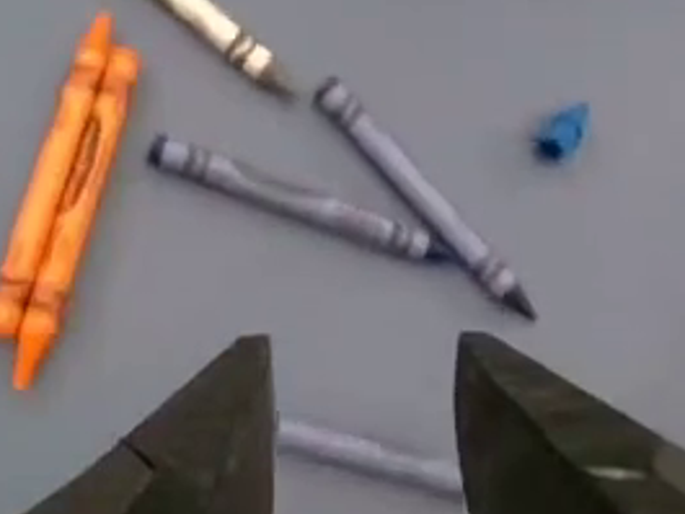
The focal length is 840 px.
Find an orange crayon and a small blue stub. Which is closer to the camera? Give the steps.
Orange crayon: pixel (29, 233), depth ≈ 20.7 cm
Small blue stub: pixel (559, 135), depth ≈ 25.9 cm
Compare the depths: 20.7 < 25.9
Closer to the camera: orange crayon
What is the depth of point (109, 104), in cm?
22.3
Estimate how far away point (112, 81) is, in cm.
22.5
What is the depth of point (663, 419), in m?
0.250
